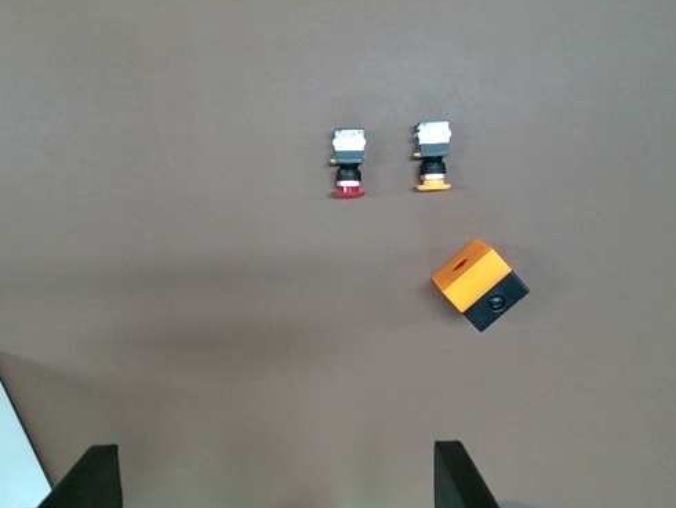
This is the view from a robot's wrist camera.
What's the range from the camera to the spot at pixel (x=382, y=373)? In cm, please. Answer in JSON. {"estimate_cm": 68.5}
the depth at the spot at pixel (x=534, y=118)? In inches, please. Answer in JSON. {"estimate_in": 24.8}
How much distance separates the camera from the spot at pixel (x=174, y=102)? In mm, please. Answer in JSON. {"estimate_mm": 625}
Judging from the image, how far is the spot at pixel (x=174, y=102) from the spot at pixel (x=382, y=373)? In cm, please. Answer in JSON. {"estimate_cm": 42.0}
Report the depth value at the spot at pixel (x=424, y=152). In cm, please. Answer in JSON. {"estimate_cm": 61.2}
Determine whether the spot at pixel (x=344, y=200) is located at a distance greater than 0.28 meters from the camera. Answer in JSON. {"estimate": true}
